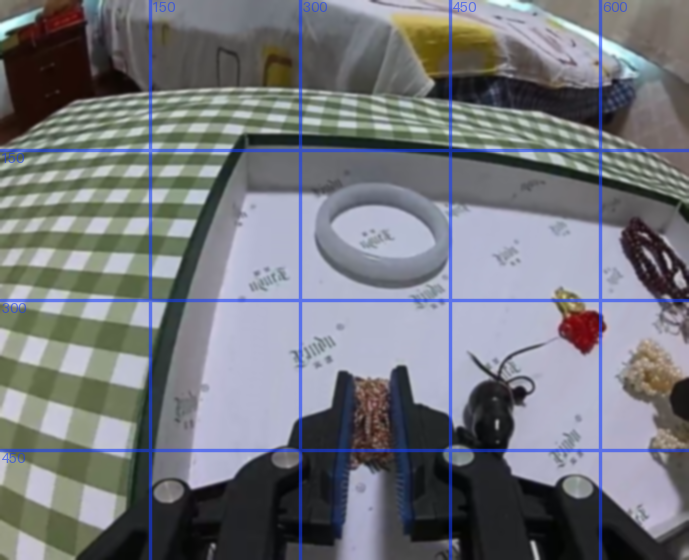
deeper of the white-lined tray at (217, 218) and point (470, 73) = point (470, 73)
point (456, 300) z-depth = 17.3 cm
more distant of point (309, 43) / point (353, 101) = point (309, 43)
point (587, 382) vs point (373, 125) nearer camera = point (587, 382)
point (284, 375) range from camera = 14.1 cm
